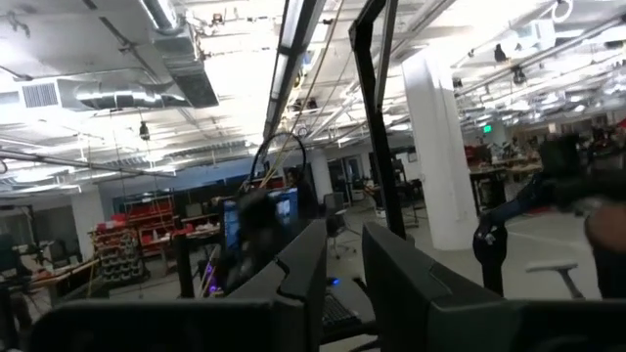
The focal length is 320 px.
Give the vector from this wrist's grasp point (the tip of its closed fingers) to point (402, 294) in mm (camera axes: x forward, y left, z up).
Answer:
(-42, -8, -6)

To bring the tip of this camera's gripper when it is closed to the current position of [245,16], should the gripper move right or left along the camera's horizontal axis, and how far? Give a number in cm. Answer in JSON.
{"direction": "left", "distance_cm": 50.4}

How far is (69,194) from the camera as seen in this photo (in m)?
3.840

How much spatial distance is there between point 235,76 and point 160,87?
72.7cm

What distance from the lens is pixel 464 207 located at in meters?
3.588

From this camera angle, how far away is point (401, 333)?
2.69 inches

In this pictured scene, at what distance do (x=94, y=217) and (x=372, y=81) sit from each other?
13.950 feet

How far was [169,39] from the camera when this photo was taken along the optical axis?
1.988 metres

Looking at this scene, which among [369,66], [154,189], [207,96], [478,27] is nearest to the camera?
[369,66]

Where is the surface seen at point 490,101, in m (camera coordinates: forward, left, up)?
(4.524, -2.516, 1.126)

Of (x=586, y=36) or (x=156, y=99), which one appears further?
(x=586, y=36)

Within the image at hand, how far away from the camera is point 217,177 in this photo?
4.257 metres

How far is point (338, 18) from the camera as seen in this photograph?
255.9 centimetres

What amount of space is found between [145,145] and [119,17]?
2148 mm

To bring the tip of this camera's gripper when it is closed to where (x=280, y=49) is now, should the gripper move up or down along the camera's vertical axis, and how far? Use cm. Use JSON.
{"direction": "up", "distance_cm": 79.1}

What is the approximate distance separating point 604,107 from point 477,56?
208.5 centimetres

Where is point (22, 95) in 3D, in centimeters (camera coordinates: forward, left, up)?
(276.8, 258.9, 74.3)

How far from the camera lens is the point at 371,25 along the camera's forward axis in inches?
31.90

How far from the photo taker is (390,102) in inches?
168.49

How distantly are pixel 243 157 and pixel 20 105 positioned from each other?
7.559 feet

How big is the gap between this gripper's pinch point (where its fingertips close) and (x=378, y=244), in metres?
0.026

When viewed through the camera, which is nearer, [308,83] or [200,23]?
[200,23]

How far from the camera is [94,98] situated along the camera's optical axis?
9.481 feet

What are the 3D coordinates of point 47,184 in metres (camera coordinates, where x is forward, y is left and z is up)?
(3.775, 3.229, -0.058)

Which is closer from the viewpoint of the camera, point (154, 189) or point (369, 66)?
point (369, 66)

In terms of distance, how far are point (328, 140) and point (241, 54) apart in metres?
2.006

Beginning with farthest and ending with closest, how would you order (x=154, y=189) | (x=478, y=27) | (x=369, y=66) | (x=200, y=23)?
(x=154, y=189), (x=478, y=27), (x=200, y=23), (x=369, y=66)
